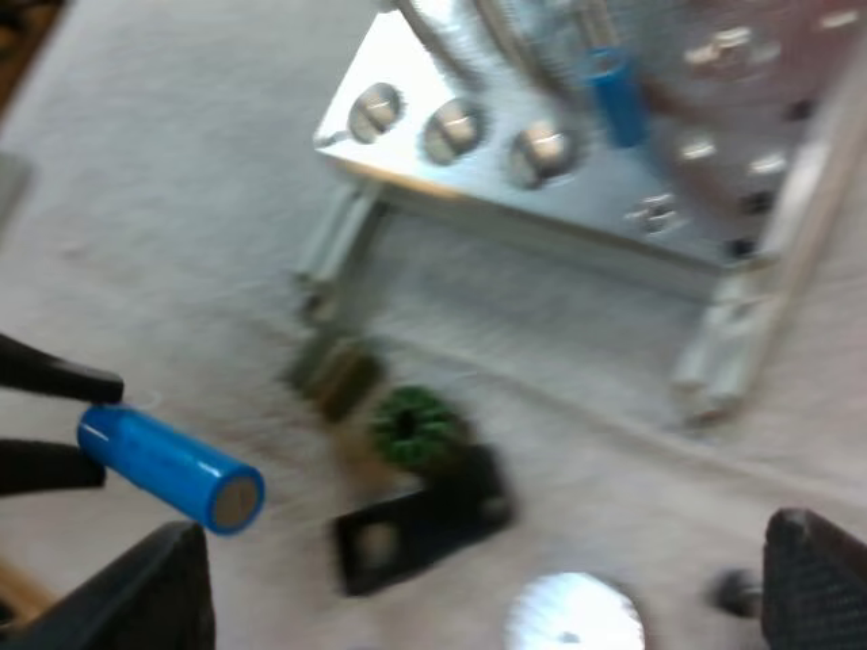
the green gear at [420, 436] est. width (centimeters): 4.3
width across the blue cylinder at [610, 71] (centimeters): 1.7
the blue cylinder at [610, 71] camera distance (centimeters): 33.2
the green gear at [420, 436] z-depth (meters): 0.376
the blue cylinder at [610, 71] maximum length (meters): 0.044
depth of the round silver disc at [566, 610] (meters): 0.335
